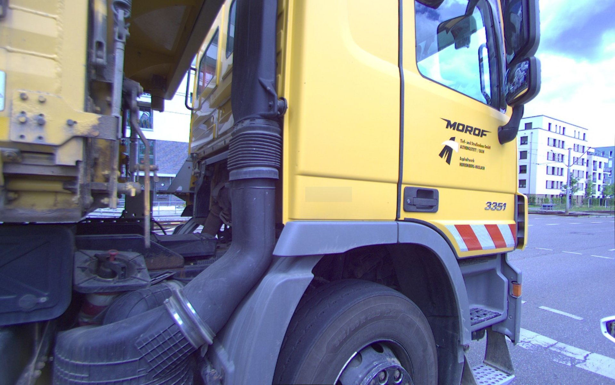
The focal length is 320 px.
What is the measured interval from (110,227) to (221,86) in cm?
156

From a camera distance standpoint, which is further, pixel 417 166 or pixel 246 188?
pixel 417 166

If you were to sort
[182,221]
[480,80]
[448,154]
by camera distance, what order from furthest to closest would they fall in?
[182,221] → [480,80] → [448,154]

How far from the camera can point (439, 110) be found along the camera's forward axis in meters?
1.66

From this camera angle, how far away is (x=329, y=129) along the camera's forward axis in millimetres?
1518

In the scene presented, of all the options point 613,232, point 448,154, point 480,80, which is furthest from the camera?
point 613,232

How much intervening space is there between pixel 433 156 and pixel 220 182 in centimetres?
95

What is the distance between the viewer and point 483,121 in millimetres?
1779

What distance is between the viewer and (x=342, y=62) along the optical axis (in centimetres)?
122

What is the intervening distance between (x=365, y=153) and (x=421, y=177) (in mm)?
281

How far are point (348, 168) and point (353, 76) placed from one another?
437 mm

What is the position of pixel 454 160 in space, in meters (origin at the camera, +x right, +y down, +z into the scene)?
(0.70, -0.16, 1.52)

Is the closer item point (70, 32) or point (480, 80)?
point (70, 32)

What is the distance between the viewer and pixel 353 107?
150 cm

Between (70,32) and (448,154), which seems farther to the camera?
(448,154)

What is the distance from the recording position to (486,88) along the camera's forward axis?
178cm

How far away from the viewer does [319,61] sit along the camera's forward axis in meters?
1.20

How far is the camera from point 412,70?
1.31 m

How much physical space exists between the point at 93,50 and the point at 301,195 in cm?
118

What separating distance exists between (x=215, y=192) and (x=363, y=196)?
0.65 m

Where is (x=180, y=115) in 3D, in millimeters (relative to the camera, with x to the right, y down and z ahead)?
(-1265, -744, 3094)

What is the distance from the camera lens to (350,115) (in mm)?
1539

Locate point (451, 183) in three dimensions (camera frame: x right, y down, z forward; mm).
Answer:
(678, -54, 1511)
